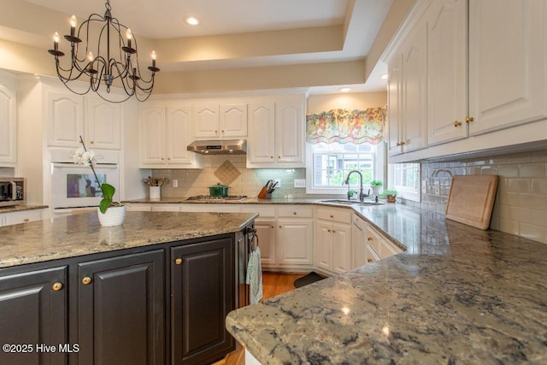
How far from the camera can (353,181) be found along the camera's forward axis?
3451mm

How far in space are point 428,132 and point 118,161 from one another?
3531 mm

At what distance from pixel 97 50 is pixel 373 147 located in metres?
3.64

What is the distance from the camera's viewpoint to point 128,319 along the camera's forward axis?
1254 mm

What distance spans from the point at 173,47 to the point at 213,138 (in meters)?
1.18

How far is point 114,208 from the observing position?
5.03ft

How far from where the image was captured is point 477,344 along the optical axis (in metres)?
0.43

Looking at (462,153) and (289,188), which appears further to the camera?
(289,188)

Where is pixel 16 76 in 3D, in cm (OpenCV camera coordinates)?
(-297, -122, 280)

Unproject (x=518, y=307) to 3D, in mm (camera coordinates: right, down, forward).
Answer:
(561, 286, 555)

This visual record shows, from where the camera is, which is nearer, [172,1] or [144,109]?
[172,1]

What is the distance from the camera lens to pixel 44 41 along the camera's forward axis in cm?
260

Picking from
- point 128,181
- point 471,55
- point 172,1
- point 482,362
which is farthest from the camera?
point 128,181

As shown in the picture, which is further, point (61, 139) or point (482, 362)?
point (61, 139)

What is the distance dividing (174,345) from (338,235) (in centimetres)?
190

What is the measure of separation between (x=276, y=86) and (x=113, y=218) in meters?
2.41

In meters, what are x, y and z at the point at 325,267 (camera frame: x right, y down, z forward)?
(0.62, 1.02, 2.88)

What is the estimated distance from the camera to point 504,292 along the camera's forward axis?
24.6 inches

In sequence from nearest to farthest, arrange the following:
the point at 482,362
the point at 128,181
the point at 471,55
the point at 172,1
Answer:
the point at 482,362
the point at 471,55
the point at 172,1
the point at 128,181

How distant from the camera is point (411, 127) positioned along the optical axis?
171cm

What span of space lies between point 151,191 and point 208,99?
1621mm

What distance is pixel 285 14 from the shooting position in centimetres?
250

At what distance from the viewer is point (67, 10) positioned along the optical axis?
250 centimetres
